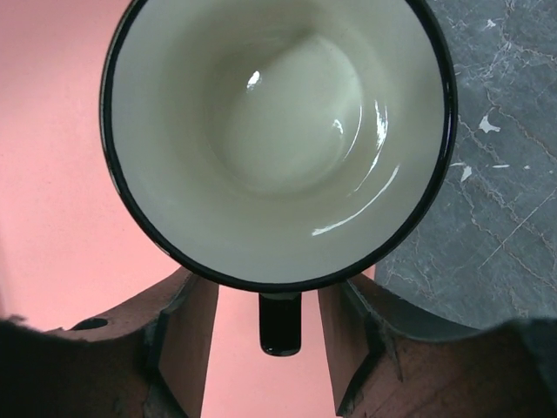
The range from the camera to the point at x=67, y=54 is 179 mm.
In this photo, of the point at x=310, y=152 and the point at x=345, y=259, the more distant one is the point at x=310, y=152.
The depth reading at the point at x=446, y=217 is 201 mm.
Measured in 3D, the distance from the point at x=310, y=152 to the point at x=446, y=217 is 111 mm.
